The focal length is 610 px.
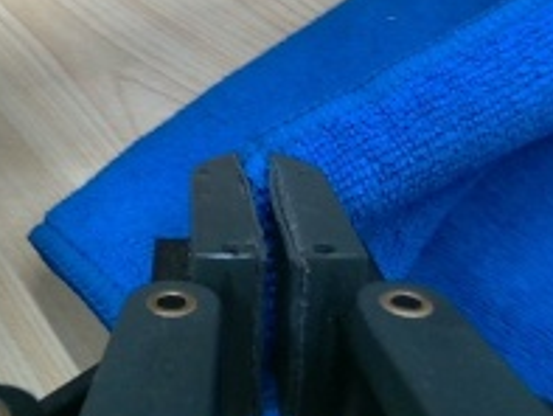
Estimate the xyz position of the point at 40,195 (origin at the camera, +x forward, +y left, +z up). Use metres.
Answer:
(0.182, 0.073, 0.004)

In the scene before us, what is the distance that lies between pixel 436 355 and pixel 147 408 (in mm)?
29

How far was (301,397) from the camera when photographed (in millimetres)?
81

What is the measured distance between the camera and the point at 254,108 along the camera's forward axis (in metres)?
0.194

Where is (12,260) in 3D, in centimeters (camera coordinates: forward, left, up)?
(17.0, 7.7, -1.5)

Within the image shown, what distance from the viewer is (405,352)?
64 millimetres

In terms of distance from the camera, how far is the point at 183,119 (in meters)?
0.193

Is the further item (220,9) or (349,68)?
(220,9)

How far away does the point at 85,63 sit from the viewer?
0.699 ft

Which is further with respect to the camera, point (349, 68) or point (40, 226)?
point (349, 68)

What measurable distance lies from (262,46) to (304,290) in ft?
0.499

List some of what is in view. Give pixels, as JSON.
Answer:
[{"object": "cloth", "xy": [503, 40]}]

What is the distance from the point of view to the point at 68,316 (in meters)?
0.161

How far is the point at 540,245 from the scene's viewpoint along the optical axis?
0.165 meters

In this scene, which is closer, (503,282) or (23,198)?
(503,282)

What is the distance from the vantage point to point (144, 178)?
17.9 centimetres

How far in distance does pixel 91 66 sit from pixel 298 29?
0.249ft

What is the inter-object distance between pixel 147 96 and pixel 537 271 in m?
0.127
